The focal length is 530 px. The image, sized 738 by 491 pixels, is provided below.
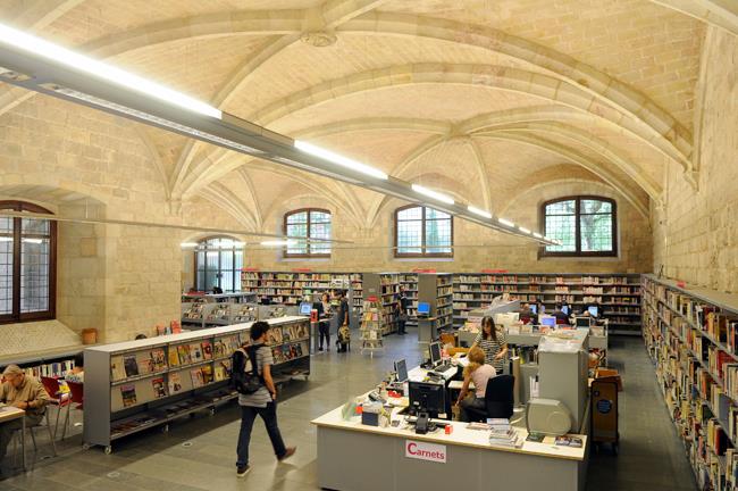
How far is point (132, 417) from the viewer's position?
7113 mm

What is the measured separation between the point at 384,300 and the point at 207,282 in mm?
11878

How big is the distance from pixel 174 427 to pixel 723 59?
8.04 metres

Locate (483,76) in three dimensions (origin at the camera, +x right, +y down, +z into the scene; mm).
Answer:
(1966, -2904, 9102)

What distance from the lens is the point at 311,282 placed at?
68.4 ft

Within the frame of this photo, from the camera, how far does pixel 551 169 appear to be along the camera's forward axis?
1808 cm

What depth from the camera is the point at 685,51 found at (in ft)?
22.6

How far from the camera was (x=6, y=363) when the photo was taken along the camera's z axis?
26.2ft

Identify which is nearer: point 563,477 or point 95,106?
point 95,106

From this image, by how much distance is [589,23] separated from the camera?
702 cm

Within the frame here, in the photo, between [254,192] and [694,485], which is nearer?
[694,485]

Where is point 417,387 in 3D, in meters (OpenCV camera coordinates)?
(0.54, 1.57, 5.86)

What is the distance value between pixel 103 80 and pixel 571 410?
4.81 meters

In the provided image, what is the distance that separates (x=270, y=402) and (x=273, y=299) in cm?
1604

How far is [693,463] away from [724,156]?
3351mm

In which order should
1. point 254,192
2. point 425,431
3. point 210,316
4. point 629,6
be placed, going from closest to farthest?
point 425,431, point 629,6, point 210,316, point 254,192

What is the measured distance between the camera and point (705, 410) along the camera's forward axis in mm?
5008

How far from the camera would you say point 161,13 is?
24.9 ft

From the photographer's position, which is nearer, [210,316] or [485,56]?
[485,56]

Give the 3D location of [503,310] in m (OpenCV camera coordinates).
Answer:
(3.28, 1.59, 12.89)

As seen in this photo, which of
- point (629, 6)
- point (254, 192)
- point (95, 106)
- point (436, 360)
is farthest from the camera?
point (254, 192)

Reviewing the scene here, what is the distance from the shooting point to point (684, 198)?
848 centimetres

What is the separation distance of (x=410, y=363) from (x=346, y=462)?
22.2 ft
